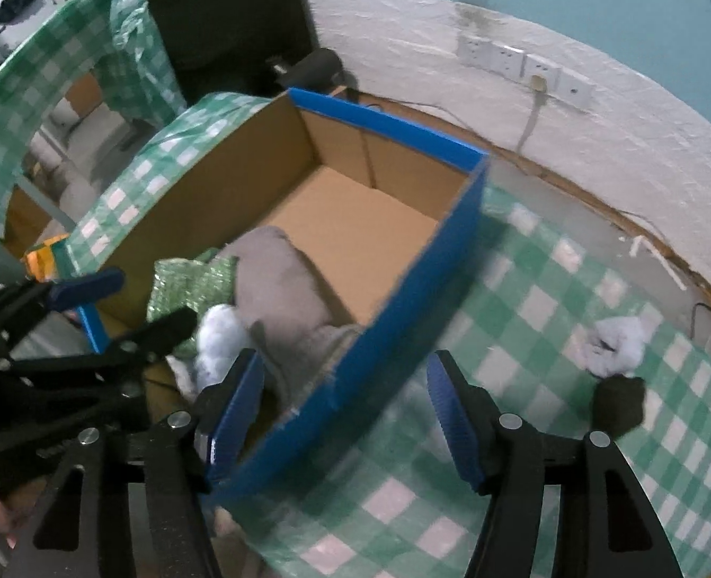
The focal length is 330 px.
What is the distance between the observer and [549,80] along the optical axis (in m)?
0.530

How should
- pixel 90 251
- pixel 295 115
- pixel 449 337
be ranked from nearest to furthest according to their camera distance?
pixel 449 337, pixel 295 115, pixel 90 251

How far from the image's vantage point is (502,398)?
0.247 metres

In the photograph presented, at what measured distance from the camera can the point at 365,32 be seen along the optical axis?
2.408 feet

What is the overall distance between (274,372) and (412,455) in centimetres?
12.8

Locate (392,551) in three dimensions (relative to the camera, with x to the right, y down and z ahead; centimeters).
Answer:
(3.2, 21.7, 20.4)

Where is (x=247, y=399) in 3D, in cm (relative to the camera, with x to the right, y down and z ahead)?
(-3.5, 3.6, 9.8)

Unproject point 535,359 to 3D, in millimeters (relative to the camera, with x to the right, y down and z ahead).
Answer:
(160, 64, 255)

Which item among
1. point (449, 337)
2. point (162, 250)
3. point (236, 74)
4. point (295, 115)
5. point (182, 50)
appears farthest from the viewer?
point (236, 74)

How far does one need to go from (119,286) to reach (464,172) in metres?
0.259

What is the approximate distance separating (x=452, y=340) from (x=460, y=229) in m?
0.093

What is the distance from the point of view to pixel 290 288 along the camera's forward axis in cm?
25.4

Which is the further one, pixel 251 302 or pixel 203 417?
pixel 251 302

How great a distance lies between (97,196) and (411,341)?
149.0 cm

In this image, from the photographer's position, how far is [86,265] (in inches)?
15.26

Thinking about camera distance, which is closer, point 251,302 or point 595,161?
point 251,302

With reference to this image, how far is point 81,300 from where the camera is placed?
14.4 cm

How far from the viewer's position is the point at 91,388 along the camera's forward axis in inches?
3.20

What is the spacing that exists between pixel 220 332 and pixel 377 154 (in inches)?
8.43

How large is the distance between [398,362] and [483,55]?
2.452 feet

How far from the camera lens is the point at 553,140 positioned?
2.159ft

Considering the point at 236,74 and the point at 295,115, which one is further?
the point at 236,74

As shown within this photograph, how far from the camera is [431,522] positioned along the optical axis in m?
0.214
